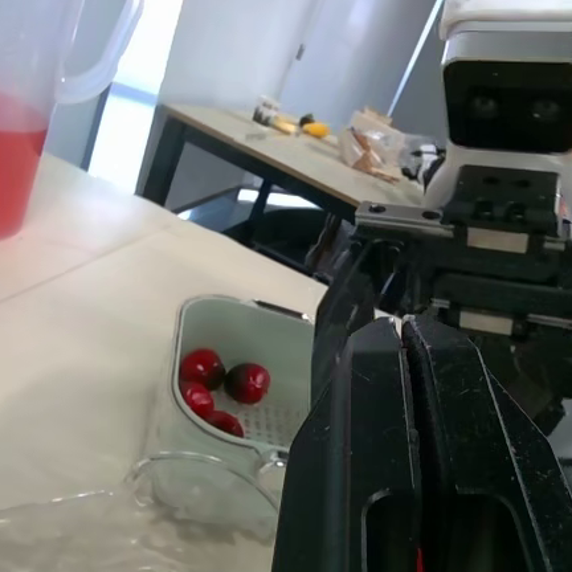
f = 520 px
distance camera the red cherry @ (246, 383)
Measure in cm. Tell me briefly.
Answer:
Estimated at 36.9 centimetres.
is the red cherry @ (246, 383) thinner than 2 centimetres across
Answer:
no
